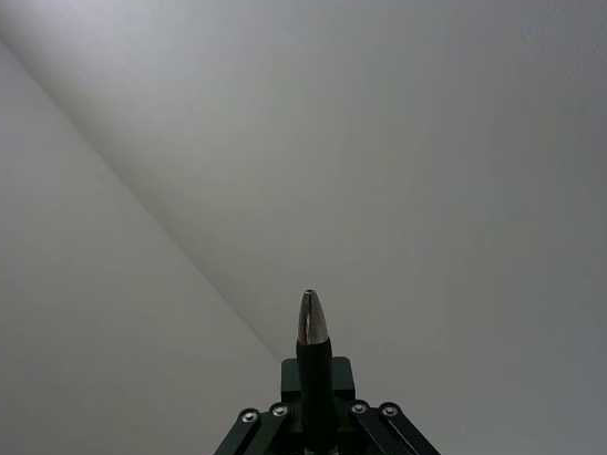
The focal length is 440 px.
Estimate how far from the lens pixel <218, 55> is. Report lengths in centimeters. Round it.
around 39 cm
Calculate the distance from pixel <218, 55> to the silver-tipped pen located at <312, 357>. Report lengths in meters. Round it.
around 0.33 m
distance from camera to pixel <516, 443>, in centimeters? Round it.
around 42 cm
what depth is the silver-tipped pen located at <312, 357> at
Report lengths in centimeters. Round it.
around 13 cm
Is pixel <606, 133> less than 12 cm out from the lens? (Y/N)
N
